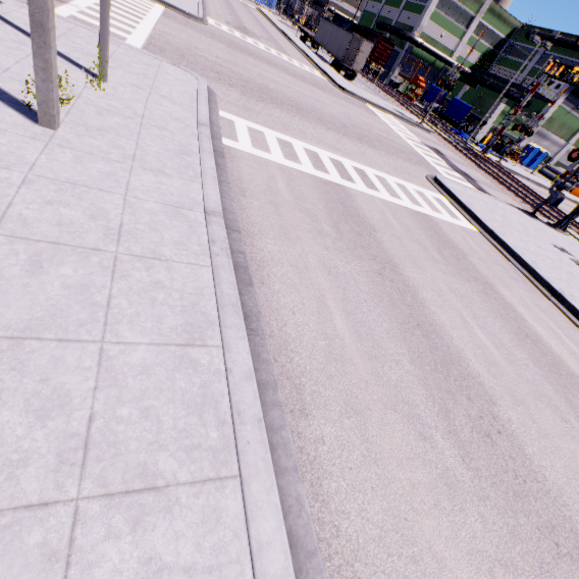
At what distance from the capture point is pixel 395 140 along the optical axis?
69.6 ft

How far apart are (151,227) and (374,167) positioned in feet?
37.9

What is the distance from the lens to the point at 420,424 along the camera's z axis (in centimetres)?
456

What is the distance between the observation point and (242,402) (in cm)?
339

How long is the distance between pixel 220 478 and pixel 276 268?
374cm

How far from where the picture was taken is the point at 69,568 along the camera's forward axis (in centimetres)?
205

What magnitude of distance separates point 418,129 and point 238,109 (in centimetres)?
2416

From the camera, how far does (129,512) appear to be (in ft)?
7.83

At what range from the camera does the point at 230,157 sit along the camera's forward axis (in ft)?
28.5

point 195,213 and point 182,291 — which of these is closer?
point 182,291

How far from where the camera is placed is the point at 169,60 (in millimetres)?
13185

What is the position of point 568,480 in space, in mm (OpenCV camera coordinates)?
(4296, 2955, 4932)

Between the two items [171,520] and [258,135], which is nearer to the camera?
[171,520]

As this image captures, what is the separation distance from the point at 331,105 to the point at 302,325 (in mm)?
20084

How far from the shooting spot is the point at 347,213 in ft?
30.0

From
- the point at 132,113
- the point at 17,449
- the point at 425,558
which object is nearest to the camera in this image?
the point at 17,449

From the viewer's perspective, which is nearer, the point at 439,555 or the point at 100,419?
the point at 100,419

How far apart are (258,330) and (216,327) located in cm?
70

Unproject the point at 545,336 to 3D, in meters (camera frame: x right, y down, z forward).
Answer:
(6.69, 1.25, 8.51)

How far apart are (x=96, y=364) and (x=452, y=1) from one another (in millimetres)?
68853

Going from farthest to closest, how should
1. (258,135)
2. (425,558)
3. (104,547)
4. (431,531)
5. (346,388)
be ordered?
(258,135) > (346,388) > (431,531) > (425,558) > (104,547)

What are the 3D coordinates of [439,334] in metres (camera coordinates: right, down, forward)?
(3.00, 0.92, 6.50)

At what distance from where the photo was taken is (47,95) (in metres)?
5.42
